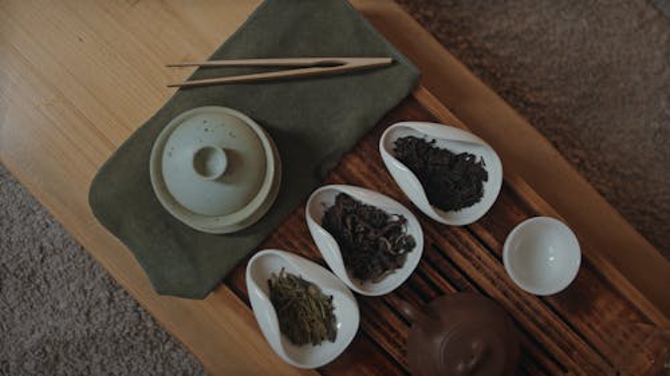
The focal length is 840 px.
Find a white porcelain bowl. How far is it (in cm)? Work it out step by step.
Pixel: (454, 146)
Edges: (382, 134), (495, 198)
Size in pixels = √((495 - 382)² + (198 - 134)²) = 130 px
True size ≈ 10.4 cm
Distance = focal length × true size / size in pixels = 840 × 10.4 / 130 = 67.2 cm
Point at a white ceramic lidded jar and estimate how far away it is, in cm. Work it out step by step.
Pixel: (215, 169)
Edges: (157, 138), (272, 201)
Size in pixels = √((272 - 157)² + (201 - 138)²) = 131 px
True size ≈ 10.1 cm
Distance = focal length × true size / size in pixels = 840 × 10.1 / 131 = 64.8 cm
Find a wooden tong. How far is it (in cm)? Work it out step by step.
Pixel: (304, 71)
Edges: (168, 84), (390, 60)
Size in pixels = √((390 - 168)² + (84 - 60)²) = 223 px
True size ≈ 18.2 cm
Distance = focal length × true size / size in pixels = 840 × 18.2 / 223 = 68.6 cm
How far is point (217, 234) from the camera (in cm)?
68.5
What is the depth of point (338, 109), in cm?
69.1
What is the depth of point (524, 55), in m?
0.908
